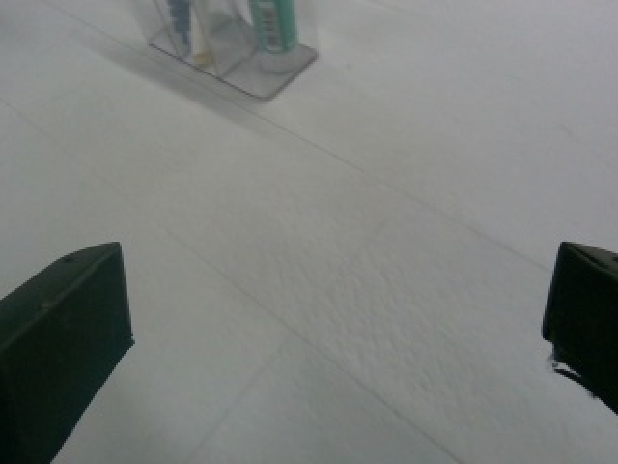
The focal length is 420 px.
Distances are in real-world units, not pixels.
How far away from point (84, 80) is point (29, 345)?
301 millimetres

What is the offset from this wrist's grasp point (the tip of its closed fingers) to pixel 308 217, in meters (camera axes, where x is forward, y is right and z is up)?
(0.109, -0.006, 0.014)

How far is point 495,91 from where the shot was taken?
254mm

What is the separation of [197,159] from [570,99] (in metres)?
0.220

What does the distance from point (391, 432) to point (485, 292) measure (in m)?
0.074

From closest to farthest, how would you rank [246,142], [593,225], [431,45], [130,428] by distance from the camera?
1. [130,428]
2. [593,225]
3. [246,142]
4. [431,45]

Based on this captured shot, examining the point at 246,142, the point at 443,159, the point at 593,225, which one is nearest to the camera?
the point at 593,225

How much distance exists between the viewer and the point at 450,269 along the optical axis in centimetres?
19.9

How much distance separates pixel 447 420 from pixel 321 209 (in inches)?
4.47

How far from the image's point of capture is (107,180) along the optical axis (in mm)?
249

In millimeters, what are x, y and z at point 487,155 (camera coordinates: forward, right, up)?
(230, 97, 42)

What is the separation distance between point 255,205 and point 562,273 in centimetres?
16.4

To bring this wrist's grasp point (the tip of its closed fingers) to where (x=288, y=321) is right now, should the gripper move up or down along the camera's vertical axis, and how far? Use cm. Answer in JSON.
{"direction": "down", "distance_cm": 3.5}

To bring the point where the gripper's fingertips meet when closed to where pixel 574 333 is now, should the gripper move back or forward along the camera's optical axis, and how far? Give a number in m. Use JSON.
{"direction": "back", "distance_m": 0.027}

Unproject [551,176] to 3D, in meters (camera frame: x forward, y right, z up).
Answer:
(0.220, 0.125, 0.029)

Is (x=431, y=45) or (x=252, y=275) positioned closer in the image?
(x=252, y=275)

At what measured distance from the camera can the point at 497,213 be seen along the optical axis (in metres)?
0.212

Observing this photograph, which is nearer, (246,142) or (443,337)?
(443,337)

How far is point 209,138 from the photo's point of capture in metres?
0.258

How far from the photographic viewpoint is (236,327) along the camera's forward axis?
0.195m

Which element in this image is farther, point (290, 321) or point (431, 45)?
point (431, 45)

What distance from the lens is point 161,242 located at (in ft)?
0.730

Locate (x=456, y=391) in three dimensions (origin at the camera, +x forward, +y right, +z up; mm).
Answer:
(173, 60, -65)

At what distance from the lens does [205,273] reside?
21.1cm

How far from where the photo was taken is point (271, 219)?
0.223 m

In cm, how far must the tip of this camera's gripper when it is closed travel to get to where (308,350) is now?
8.7

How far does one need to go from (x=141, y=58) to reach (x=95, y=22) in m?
0.076
